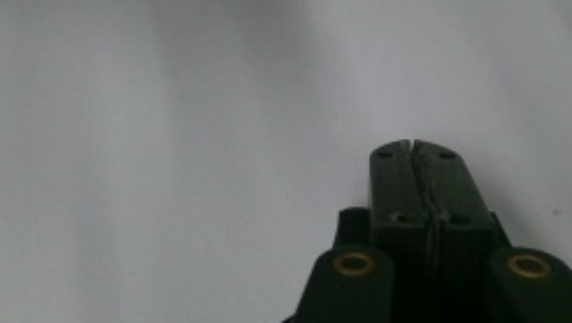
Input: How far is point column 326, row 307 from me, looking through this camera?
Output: About 6.2 centimetres
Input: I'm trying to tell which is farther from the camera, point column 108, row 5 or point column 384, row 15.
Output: Point column 108, row 5
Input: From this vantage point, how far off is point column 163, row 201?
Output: About 13.3 centimetres
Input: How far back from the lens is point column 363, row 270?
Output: About 6.8 centimetres
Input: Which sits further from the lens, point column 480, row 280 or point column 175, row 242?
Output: Point column 175, row 242
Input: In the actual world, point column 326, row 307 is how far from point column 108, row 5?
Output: About 13.6 centimetres
